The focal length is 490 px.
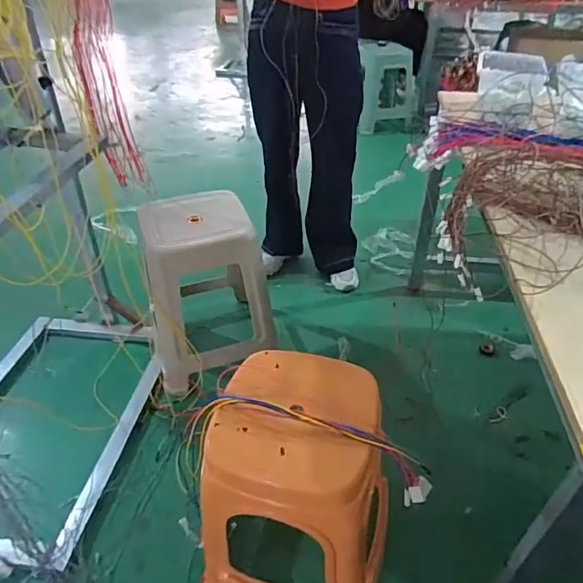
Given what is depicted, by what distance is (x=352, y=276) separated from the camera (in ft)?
5.734

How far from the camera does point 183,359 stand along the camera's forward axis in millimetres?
1326

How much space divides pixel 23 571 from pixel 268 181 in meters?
1.260

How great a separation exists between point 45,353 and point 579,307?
1.364m

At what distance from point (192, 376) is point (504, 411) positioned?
870 mm

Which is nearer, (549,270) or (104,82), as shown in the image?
(549,270)

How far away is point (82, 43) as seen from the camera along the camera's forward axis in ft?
3.765

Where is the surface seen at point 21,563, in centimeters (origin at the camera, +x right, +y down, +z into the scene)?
(-54.1, 54.9, 101.0)

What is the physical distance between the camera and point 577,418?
50.3 cm

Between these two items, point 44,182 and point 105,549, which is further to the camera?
point 105,549

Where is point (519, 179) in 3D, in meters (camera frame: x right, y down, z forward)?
(0.423, -0.206, 0.876)

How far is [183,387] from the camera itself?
135.2 centimetres

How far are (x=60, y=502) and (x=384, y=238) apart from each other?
140.3 centimetres

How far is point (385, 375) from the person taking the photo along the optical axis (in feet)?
4.866

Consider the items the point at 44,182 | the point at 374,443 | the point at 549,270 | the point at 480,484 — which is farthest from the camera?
the point at 480,484

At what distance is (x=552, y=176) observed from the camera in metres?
0.884

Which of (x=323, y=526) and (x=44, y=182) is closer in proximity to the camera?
(x=323, y=526)

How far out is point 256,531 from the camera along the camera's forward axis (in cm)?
106.0

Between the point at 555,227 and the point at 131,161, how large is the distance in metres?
1.085

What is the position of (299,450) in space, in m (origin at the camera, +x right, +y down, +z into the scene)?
(0.014, 0.249, 0.762)

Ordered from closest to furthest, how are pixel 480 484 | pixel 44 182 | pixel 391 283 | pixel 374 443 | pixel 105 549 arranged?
pixel 374 443
pixel 44 182
pixel 105 549
pixel 480 484
pixel 391 283

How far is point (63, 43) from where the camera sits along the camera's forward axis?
111.5 cm

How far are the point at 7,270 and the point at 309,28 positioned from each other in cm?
90.6
